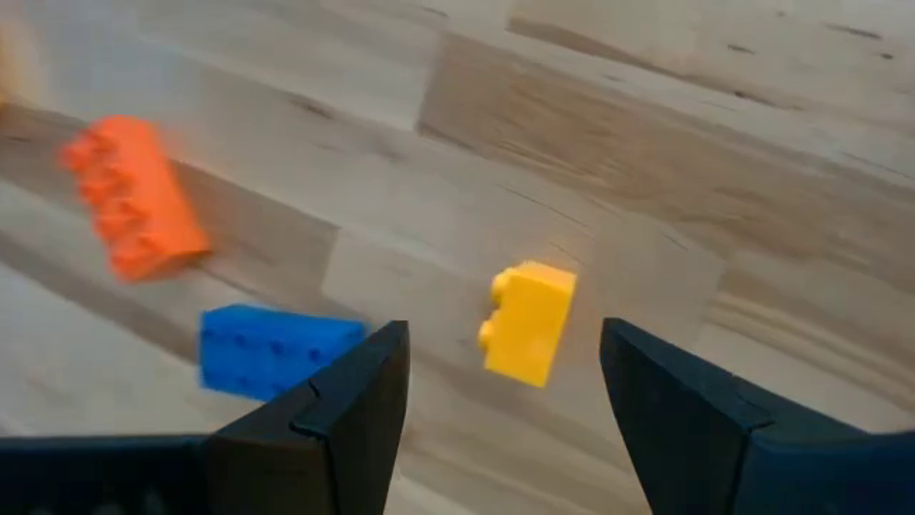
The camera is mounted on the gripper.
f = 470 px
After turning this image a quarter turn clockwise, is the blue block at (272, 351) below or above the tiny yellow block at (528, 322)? above
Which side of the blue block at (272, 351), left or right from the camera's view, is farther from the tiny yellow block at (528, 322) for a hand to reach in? left
